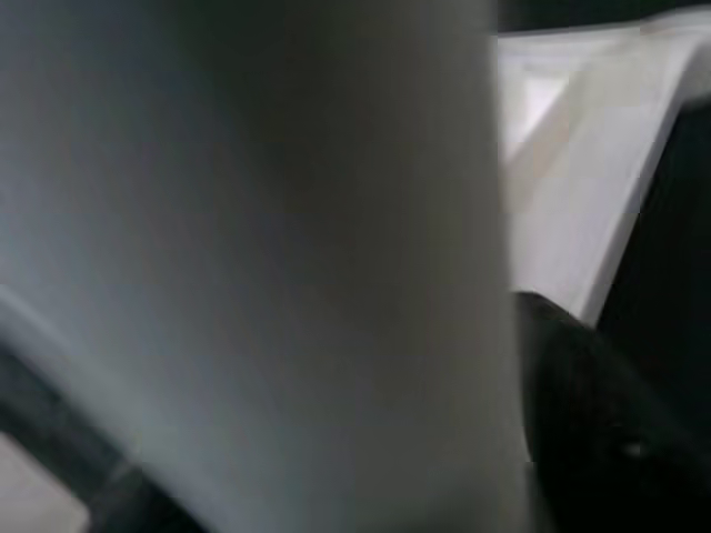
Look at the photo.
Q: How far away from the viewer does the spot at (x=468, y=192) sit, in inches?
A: 3.2 inches
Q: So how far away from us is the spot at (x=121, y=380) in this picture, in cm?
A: 6.9 centimetres
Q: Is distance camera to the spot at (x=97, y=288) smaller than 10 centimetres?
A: yes
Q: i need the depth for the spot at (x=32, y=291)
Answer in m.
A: 0.074 metres
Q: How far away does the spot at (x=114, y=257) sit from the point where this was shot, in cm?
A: 6.2 centimetres
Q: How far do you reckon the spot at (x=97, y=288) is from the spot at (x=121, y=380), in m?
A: 0.015 metres
